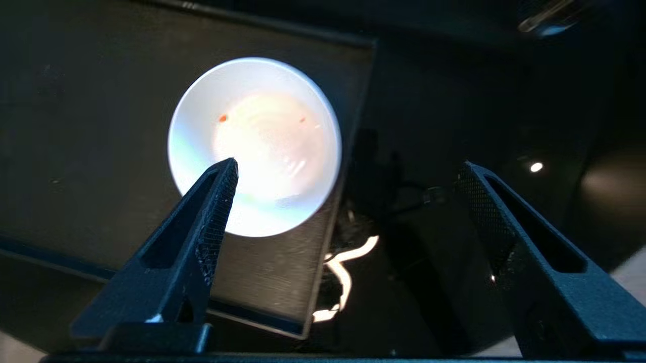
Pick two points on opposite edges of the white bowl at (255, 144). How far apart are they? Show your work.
Real size ~ 13.0 cm
Edge pixels: (188, 89), (324, 200)
Size in pixels = sqrt((324 - 188)**2 + (200 - 89)**2) = 176 px
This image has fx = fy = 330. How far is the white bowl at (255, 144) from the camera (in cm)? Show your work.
Depth = focal length * real size / size in pixels = 330 * 13.0 / 176 = 24.4 cm
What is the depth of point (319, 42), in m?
0.259
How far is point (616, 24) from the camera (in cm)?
23.5
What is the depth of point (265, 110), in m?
0.261
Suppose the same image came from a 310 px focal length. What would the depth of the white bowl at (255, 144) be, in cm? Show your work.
Depth = focal length * real size / size in pixels = 310 * 13.0 / 176 = 22.9 cm
